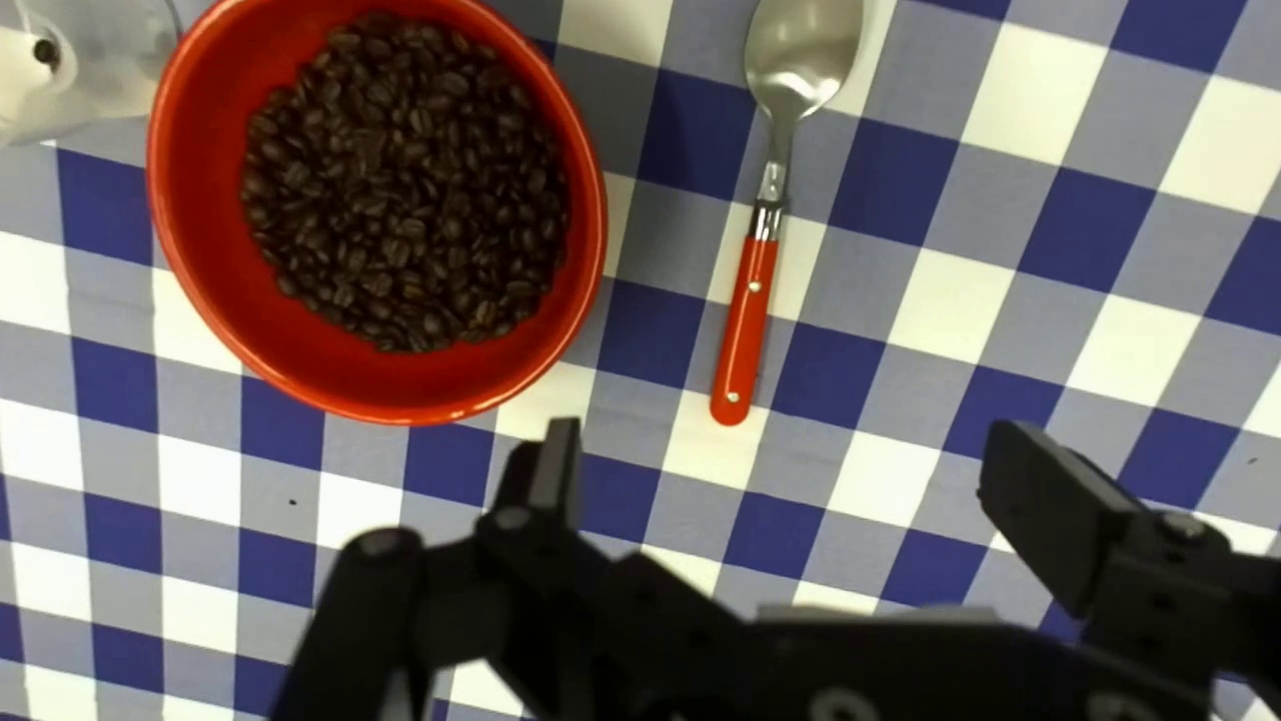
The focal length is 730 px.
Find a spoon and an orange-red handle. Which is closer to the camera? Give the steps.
Spoon: pixel (803, 36), depth ≈ 27.2 cm
Orange-red handle: pixel (749, 303), depth ≈ 30.8 cm
Comparison: 27.2 < 30.8
Closer: spoon
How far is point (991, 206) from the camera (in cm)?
29.6
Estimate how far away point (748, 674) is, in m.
0.079
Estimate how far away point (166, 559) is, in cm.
39.1
